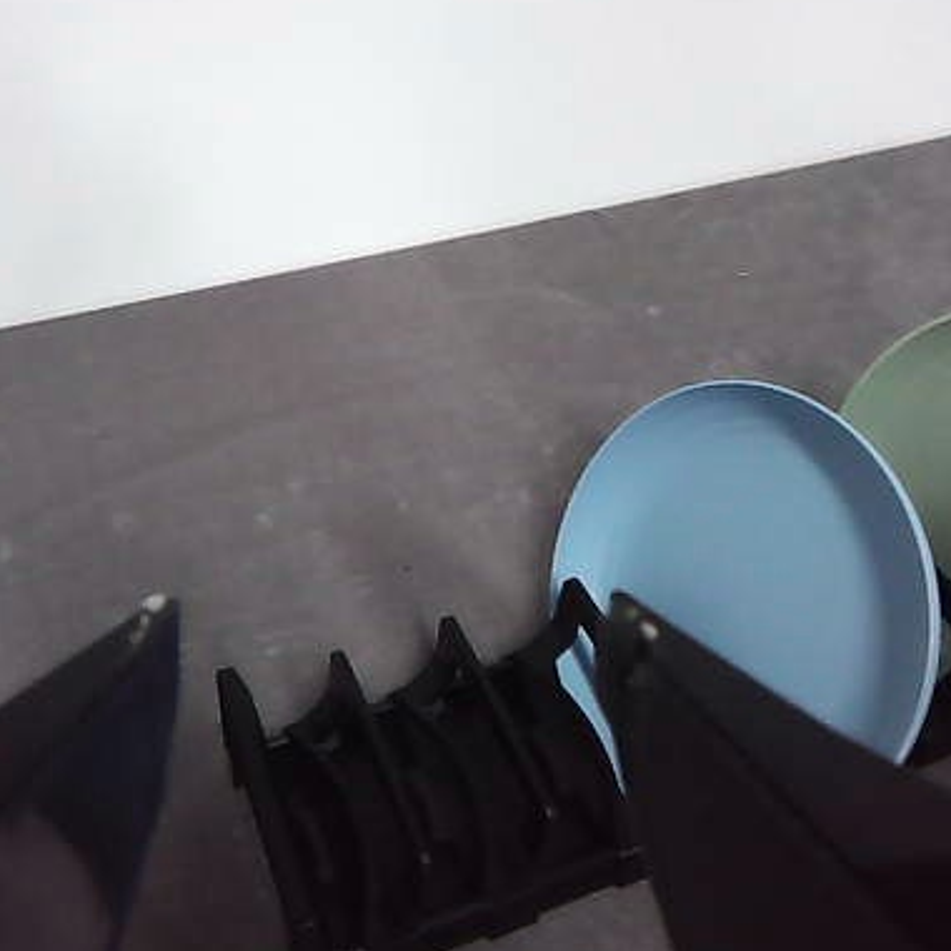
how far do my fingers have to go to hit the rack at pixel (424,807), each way right: 0.014 m, then down: 0.279 m, then forward: 0.304 m
